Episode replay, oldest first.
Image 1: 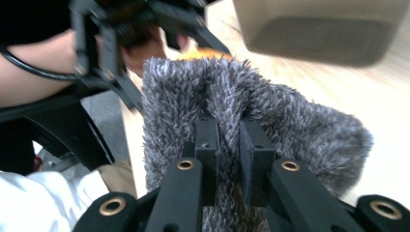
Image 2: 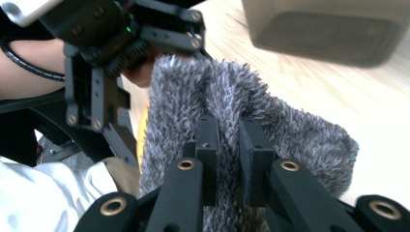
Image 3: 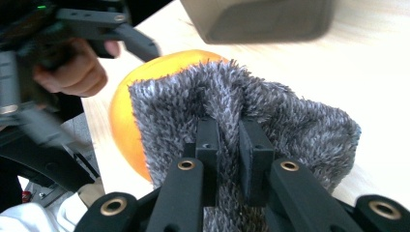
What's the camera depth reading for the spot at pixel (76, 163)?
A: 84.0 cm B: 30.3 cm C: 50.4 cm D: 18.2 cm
C: 50.4 cm
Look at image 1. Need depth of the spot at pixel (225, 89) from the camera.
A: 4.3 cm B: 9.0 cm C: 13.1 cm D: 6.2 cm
B: 9.0 cm
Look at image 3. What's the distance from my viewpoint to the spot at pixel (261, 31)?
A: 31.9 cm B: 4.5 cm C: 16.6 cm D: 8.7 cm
A: 31.9 cm
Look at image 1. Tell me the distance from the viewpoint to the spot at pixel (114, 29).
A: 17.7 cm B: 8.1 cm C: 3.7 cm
A: 17.7 cm
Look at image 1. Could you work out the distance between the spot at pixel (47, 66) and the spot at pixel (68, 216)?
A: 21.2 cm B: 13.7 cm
A: 21.2 cm
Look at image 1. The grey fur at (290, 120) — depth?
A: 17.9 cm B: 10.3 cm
B: 10.3 cm
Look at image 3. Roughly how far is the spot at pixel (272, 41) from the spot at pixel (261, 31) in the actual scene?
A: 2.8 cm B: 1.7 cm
A: 2.8 cm
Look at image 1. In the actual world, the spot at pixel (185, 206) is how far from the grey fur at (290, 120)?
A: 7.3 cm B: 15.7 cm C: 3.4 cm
A: 7.3 cm
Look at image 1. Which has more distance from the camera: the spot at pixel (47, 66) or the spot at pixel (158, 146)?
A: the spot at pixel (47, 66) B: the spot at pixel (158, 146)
A: the spot at pixel (47, 66)
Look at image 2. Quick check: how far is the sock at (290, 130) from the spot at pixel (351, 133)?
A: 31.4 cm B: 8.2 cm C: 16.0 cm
C: 16.0 cm
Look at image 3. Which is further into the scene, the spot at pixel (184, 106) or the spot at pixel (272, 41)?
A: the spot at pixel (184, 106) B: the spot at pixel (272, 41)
B: the spot at pixel (272, 41)
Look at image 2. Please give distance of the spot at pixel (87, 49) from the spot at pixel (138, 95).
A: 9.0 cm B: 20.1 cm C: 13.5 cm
B: 20.1 cm
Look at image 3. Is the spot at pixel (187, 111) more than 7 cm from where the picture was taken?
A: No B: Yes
B: Yes
